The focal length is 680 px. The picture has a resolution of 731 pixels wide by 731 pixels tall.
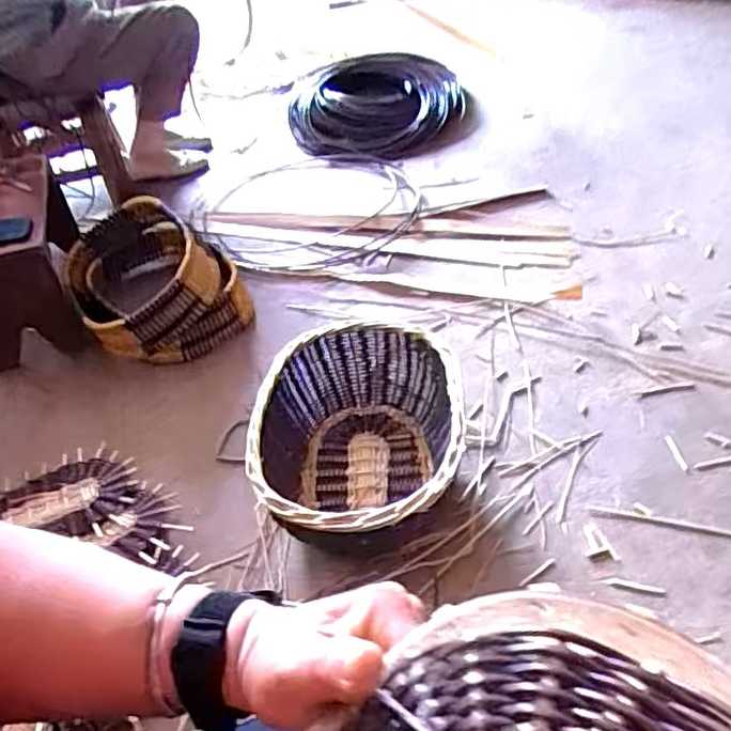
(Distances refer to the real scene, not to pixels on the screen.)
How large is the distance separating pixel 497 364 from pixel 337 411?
33.2 centimetres

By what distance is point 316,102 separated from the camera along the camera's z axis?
7.620 ft

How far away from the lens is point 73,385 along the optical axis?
1449 mm

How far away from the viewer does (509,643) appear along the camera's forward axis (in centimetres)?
26.8

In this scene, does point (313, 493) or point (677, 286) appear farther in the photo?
point (677, 286)

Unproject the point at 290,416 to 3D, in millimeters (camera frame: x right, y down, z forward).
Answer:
(-127, 86, 1151)

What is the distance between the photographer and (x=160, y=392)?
138.2cm

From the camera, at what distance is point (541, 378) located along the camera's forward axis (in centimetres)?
127.5

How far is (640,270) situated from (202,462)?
1026mm

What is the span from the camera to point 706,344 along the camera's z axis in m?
1.309

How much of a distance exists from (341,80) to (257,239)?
76.4cm

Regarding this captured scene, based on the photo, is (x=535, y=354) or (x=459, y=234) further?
(x=459, y=234)

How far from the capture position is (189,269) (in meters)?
1.394

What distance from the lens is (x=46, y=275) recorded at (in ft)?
4.565

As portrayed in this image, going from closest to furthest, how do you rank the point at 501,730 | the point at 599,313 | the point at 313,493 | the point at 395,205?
1. the point at 501,730
2. the point at 313,493
3. the point at 599,313
4. the point at 395,205

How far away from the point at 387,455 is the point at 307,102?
1.657 metres

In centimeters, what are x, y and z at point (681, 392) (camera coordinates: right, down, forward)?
(57.6, 5.0, 124.0)

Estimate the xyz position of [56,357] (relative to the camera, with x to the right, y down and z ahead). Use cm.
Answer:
(-68.7, -1.8, 151.1)

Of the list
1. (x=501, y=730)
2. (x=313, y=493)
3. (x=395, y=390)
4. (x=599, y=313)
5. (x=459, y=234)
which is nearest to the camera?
(x=501, y=730)

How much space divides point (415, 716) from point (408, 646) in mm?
35

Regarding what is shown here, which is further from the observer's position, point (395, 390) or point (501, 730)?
point (395, 390)

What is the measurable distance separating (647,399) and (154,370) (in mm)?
969

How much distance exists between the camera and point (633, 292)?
1465 mm
